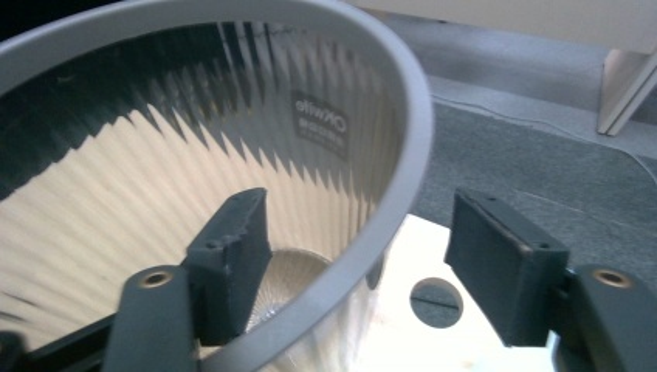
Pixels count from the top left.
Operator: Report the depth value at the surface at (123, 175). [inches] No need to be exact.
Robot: 8 inches
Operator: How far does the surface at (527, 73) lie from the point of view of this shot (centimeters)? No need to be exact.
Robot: 160 centimeters
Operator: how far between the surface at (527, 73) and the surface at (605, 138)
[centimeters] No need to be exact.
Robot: 48 centimeters
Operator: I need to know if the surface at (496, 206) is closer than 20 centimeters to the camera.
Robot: yes
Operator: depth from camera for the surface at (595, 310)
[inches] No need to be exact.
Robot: 2 inches
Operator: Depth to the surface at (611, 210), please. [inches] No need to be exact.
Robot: 43 inches
